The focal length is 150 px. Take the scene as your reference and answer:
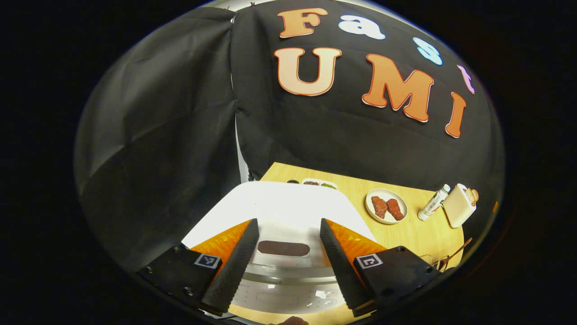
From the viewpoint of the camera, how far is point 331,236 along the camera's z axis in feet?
0.360

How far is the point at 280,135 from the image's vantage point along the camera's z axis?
2.675 ft

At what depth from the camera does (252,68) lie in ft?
2.087

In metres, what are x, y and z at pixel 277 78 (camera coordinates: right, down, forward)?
(-0.058, -0.514, 0.626)

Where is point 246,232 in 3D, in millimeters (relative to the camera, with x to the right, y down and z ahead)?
(-38, 71, 115)

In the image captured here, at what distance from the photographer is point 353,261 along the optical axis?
0.067 m

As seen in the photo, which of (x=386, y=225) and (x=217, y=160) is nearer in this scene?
(x=386, y=225)

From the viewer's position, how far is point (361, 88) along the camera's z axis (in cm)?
47.2

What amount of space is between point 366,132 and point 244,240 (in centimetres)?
64.6

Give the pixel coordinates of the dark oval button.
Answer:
(283, 248)

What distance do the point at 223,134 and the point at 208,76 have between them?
1.406 feet

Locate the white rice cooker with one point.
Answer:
(288, 212)

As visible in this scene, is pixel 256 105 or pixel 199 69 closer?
pixel 199 69

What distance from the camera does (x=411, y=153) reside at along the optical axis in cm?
48.2

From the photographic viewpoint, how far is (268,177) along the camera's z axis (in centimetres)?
65.4

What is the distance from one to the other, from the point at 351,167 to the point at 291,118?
0.427 m

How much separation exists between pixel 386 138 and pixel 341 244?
2.033 ft

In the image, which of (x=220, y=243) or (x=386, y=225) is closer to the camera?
(x=220, y=243)

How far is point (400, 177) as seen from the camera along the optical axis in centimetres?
55.7
